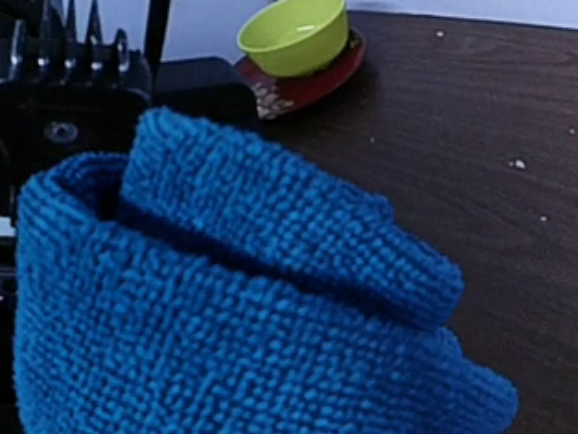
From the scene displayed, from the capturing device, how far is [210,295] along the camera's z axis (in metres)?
0.06

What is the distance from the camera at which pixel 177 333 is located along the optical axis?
0.06 m

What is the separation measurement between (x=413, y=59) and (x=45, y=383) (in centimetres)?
53.3

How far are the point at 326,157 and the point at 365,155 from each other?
0.110 ft

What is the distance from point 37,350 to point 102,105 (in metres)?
0.07

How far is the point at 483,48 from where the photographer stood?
523 mm

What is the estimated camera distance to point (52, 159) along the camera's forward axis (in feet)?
0.43

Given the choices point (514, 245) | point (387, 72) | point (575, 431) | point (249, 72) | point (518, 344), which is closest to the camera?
point (575, 431)

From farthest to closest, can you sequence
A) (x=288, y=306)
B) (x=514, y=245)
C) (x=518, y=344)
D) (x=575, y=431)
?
(x=514, y=245)
(x=518, y=344)
(x=575, y=431)
(x=288, y=306)

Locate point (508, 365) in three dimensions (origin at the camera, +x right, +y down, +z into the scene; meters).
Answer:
(0.115, 0.078, 0.308)

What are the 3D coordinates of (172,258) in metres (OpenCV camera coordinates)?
(-0.012, 0.004, 0.062)

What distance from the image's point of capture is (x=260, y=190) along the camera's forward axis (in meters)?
0.07

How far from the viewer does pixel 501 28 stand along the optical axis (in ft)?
1.76

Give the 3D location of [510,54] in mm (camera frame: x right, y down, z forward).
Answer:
(193, -134, 503)

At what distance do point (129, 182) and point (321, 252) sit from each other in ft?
0.08

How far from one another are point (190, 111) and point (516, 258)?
22.1 centimetres

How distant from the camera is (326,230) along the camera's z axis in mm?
66

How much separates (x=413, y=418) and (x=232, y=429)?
2.1 centimetres

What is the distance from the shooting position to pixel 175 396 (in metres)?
0.06

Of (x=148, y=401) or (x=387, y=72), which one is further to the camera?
(x=387, y=72)

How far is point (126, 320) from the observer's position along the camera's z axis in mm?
63

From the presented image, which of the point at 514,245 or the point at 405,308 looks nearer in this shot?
the point at 405,308

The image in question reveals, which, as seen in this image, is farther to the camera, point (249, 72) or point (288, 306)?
point (249, 72)
